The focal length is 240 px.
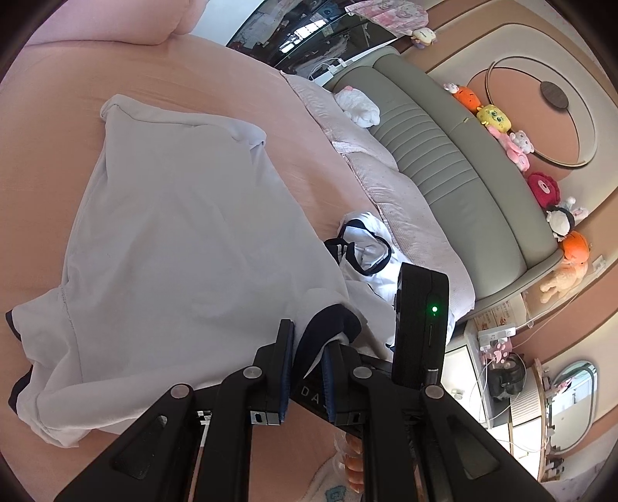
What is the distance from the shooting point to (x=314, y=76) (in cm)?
171.6

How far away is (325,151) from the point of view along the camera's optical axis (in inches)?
26.42

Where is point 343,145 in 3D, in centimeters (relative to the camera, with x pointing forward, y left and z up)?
(75.7, -13.3, 41.9)

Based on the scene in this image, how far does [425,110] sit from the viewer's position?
943 mm

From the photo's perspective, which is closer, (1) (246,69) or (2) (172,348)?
(2) (172,348)

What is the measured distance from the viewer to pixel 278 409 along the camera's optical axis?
0.066m

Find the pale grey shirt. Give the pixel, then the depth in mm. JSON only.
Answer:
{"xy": [174, 231], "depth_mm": 201}

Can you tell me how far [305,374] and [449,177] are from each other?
3.529 ft

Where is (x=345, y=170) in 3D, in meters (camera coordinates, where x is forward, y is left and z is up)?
(0.694, -0.123, 0.292)

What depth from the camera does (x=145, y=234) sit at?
180 millimetres

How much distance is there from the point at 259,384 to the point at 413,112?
1318 millimetres

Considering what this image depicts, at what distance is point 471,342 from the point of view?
0.726 meters

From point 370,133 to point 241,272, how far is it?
115.2 cm

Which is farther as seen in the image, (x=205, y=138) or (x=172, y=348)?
(x=205, y=138)

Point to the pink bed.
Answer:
(58, 97)

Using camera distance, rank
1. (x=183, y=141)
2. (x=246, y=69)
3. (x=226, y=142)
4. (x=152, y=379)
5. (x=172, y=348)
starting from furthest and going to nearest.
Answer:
(x=246, y=69) → (x=226, y=142) → (x=183, y=141) → (x=172, y=348) → (x=152, y=379)

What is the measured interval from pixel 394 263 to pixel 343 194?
0.256 meters

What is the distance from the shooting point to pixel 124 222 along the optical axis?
6.68 inches

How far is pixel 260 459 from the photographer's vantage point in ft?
0.510
